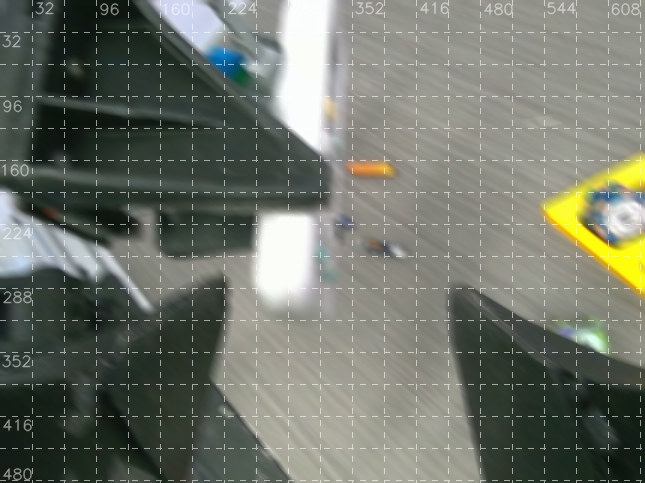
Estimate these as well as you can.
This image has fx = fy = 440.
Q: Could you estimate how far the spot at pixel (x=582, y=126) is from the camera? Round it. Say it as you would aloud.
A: thirty-six centimetres
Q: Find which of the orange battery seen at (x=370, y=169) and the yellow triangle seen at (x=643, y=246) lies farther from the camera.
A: the orange battery
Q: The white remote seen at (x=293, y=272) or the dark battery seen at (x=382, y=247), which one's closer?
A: the white remote
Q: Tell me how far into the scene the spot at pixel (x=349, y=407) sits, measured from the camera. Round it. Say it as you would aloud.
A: thirty-six centimetres
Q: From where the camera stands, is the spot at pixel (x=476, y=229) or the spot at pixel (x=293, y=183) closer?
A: the spot at pixel (x=293, y=183)
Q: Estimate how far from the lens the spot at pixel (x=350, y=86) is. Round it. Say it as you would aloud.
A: forty-seven centimetres
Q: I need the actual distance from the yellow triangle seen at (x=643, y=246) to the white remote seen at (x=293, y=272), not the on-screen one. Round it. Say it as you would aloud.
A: twenty-nine centimetres
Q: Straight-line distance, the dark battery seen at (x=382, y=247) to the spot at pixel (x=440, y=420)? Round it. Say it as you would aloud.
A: fifteen centimetres
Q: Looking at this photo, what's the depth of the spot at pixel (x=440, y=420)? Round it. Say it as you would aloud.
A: thirty-three centimetres
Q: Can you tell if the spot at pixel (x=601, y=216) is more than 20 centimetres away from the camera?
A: yes
